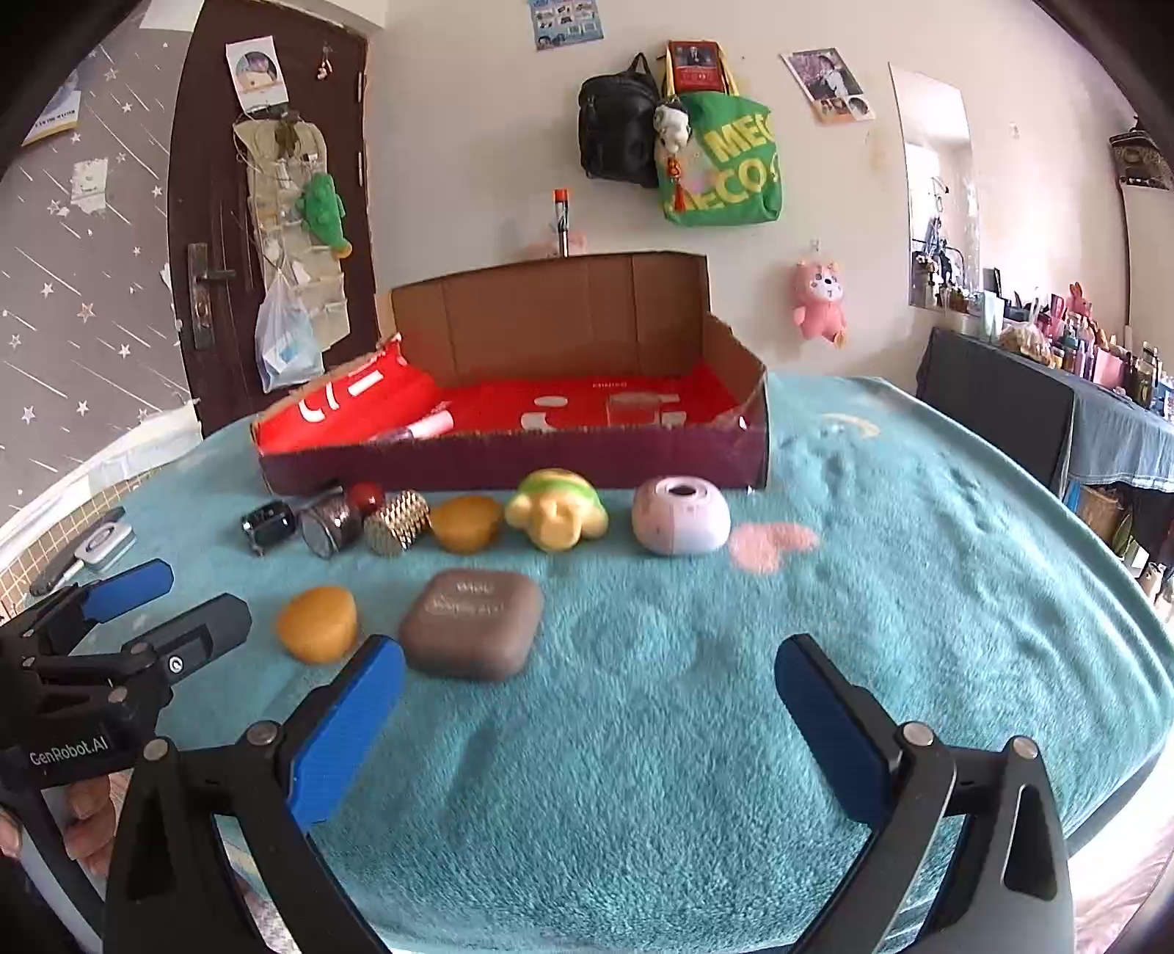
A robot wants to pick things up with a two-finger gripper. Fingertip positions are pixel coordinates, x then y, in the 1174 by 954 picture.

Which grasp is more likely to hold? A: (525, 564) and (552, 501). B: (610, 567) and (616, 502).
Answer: A

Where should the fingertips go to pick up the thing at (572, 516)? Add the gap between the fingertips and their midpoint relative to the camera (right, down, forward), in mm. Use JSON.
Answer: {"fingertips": [[536, 565], [612, 508]], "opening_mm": 56, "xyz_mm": [-5, 11, 207]}

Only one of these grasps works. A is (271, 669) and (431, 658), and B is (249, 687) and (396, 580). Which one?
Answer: B

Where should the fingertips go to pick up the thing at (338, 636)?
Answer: [[268, 665], [380, 600]]

